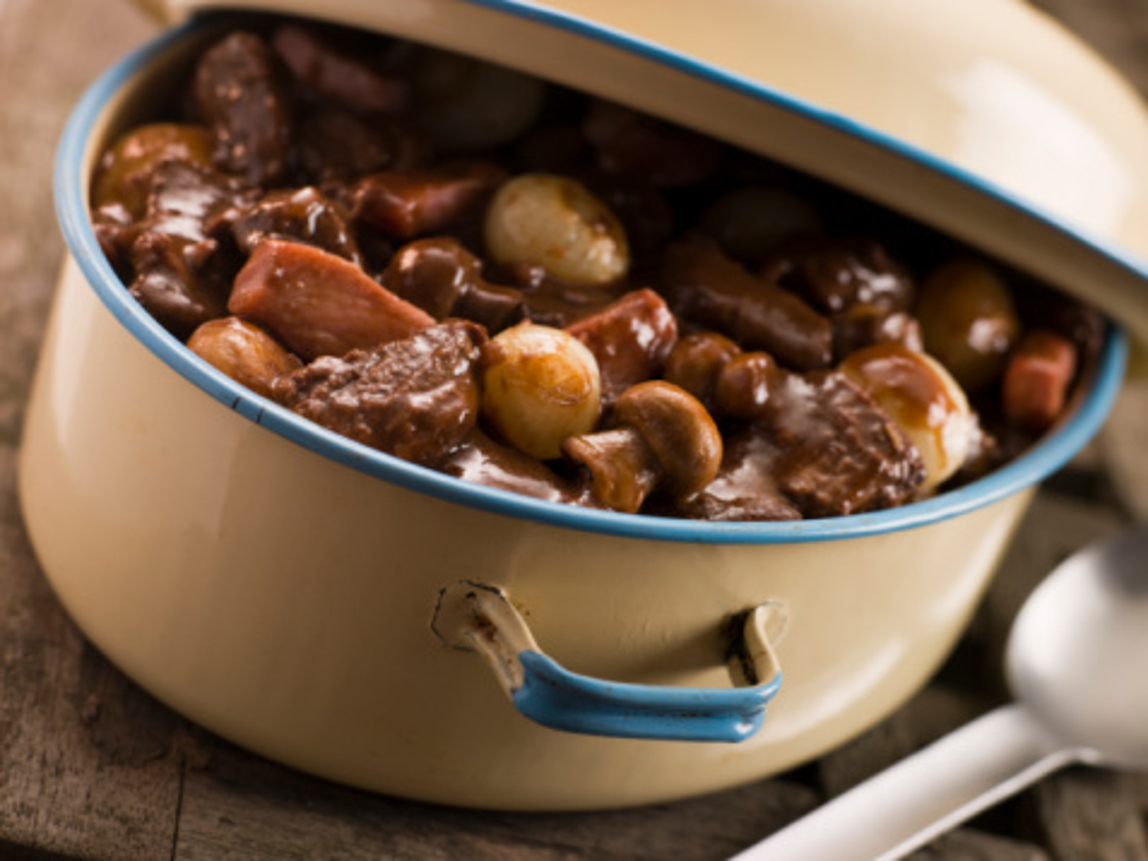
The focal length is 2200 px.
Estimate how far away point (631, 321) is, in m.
0.51
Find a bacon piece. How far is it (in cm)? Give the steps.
Pixel: (1038, 381)
Endpoints: (1024, 426), (1052, 333)
Apparent span = √((1052 − 1024)² + (426 − 333)²) = 97 px
Actual span ≈ 2.5 cm
Depth = focal length × actual span ÷ apparent span = 2200 × 2.5 ÷ 97 = 56.7 cm
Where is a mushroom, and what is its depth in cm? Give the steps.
Pixel: (651, 448)
Endpoints: (590, 472), (713, 422)
Apparent span = √((713 − 590)² + (472 − 422)²) = 133 px
Actual span ≈ 2.9 cm
Depth = focal length × actual span ÷ apparent span = 2200 × 2.9 ÷ 133 = 48.0 cm
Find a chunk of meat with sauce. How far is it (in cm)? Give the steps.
Pixel: (395, 393)
Endpoints: (282, 402), (477, 386)
Apparent span = √((477 − 282)² + (402 − 386)²) = 196 px
Actual span ≈ 4.1 cm
Depth = focal length × actual span ÷ apparent span = 2200 × 4.1 ÷ 196 = 46.0 cm
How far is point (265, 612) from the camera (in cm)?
47.1
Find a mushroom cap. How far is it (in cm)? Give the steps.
Pixel: (672, 434)
Endpoints: (638, 383), (708, 482)
Apparent span = √((708 − 638)² + (482 − 383)²) = 121 px
Actual span ≈ 2.6 cm
Depth = focal length × actual span ÷ apparent span = 2200 × 2.6 ÷ 121 = 47.3 cm
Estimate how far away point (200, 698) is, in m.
0.49
